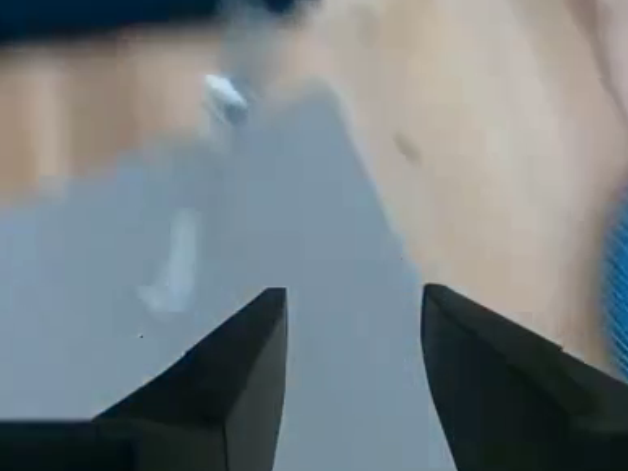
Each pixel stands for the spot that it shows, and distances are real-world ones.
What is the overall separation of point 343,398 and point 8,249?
0.675 ft

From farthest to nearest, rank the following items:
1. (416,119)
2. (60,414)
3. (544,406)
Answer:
(416,119) > (60,414) > (544,406)

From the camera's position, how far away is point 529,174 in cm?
31.6

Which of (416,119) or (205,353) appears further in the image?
(416,119)

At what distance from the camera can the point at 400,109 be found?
0.32 meters

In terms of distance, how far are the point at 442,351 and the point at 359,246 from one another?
0.21 meters

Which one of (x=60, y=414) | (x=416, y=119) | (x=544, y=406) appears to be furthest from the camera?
(x=416, y=119)

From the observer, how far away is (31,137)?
1.028ft

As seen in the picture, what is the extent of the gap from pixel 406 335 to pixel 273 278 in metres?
0.08

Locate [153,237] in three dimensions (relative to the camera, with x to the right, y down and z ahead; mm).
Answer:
(-92, 1, 300)

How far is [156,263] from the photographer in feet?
0.97

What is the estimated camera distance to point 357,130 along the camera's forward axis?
32.0 cm

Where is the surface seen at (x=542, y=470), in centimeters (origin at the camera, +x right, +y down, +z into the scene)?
(2.7, 2.8, 6.4)

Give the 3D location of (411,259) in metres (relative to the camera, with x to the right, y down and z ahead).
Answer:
(0.055, 0.013, 0.301)

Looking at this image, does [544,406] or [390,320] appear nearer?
[544,406]

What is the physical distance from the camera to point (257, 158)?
1.028 feet

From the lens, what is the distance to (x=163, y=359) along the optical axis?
28.4 centimetres

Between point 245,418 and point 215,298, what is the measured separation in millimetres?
232

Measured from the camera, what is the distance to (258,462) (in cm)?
7.5

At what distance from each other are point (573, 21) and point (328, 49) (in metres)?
0.16

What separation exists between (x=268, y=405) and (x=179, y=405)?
0.081ft

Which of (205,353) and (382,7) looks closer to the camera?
(205,353)

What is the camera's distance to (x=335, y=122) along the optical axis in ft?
1.05
